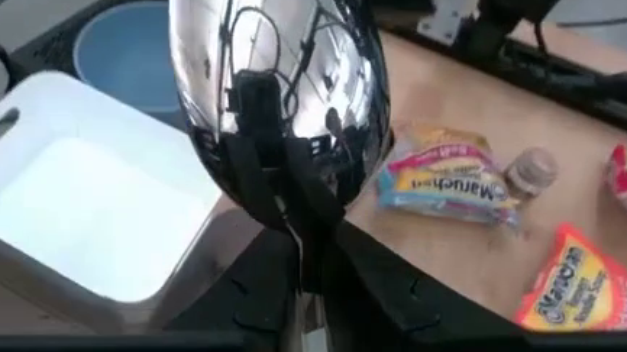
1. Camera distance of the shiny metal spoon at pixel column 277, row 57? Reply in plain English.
82 mm or so.
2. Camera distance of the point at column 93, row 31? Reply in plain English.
425 mm or so.
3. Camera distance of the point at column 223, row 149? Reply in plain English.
82 mm or so.
